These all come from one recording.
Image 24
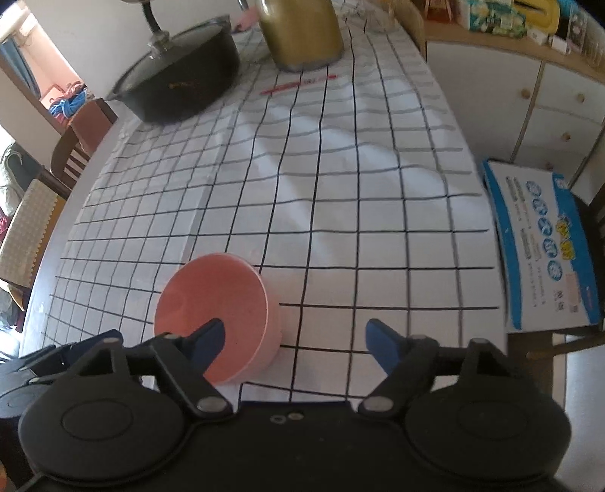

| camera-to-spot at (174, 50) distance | 37.1 cm. |
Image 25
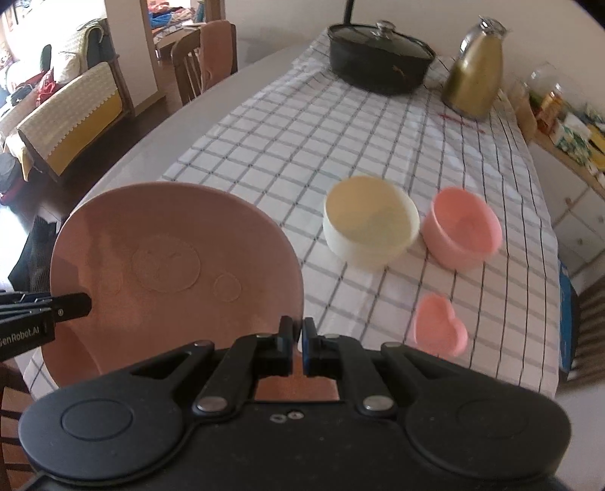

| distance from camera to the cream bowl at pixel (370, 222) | 35.4 cm. |
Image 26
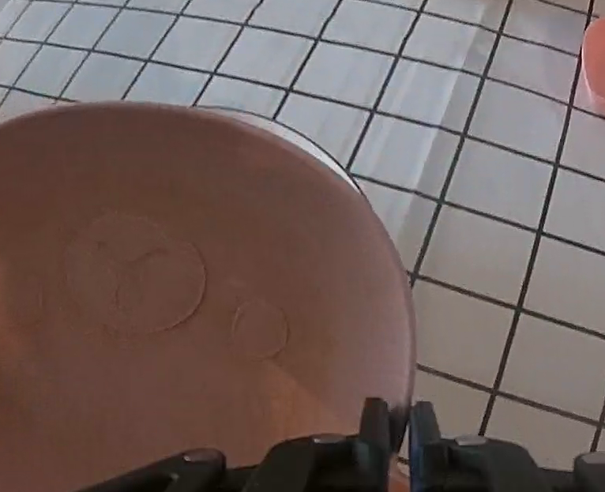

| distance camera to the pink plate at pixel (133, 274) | 17.6 cm. |
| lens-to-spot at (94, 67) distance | 33.5 cm. |
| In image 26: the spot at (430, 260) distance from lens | 25.1 cm. |
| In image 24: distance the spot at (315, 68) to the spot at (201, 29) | 25.4 cm. |
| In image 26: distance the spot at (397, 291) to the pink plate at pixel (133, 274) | 8.2 cm. |
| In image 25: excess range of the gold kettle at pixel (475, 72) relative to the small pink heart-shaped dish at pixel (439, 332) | 17.5 cm. |
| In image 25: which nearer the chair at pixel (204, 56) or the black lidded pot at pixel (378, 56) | The black lidded pot. |
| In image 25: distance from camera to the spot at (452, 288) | 31.8 cm. |
